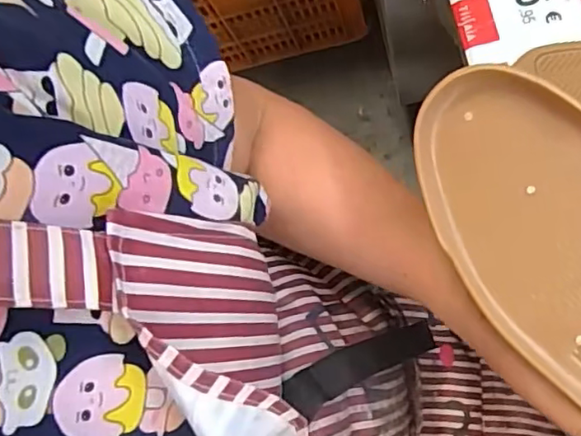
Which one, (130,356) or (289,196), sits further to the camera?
(289,196)

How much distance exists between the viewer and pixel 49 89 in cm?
24.8

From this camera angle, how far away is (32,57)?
9.63 inches

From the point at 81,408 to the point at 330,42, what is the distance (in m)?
1.166

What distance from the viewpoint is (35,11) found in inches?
10.12

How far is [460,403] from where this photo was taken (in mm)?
512

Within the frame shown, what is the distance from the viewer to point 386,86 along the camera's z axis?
1.288 meters

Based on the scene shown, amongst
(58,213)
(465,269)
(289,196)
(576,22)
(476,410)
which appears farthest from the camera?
(476,410)

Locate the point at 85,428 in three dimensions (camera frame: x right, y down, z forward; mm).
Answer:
(-71, 77, 236)

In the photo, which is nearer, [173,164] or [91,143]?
[91,143]

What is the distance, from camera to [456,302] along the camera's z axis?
302mm

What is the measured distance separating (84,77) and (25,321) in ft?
0.317

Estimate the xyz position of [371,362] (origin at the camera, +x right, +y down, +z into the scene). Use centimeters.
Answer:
(5.4, 9.4, 38.4)

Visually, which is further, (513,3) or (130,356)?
(513,3)

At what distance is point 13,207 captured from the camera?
0.711 ft

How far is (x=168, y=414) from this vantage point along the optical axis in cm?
26.2

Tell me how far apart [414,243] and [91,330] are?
16.2cm

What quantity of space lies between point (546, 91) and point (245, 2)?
101.3 cm

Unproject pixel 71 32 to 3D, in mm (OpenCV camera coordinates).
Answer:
(-81, -71, 261)

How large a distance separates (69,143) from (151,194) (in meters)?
0.039

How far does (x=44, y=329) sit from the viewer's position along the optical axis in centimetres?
22.7

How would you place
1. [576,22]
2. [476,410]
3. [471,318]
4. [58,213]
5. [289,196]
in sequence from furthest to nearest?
[476,410], [576,22], [289,196], [471,318], [58,213]

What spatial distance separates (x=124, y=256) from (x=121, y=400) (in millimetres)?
58
